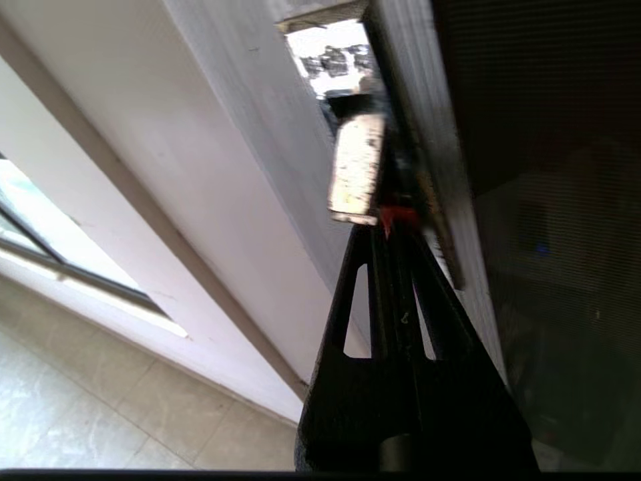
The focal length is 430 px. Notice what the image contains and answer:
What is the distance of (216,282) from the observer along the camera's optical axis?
100.6 cm

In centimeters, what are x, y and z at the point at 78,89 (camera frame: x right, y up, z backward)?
(-36.6, 22.9, -67.8)

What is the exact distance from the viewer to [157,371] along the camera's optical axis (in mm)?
2178

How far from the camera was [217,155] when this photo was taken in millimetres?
605

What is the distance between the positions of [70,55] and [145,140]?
0.144 metres

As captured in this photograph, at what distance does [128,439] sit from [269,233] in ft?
5.725

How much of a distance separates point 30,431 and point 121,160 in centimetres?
216.5

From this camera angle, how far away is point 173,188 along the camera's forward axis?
0.768m

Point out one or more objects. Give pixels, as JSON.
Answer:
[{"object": "bright metal plate", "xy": [358, 167]}]

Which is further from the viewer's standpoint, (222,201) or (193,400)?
(193,400)

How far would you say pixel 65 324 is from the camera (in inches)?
109.77

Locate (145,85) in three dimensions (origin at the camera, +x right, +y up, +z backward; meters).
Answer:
(-0.224, 0.199, -0.570)

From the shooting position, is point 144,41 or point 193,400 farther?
point 193,400

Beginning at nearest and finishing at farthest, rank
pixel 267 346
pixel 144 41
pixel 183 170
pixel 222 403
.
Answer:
pixel 144 41 < pixel 183 170 < pixel 267 346 < pixel 222 403

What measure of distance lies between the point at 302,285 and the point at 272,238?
0.123 m

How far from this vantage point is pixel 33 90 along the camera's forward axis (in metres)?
0.695

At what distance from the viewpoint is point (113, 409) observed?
213.1 cm

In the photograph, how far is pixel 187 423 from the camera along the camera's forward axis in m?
1.899
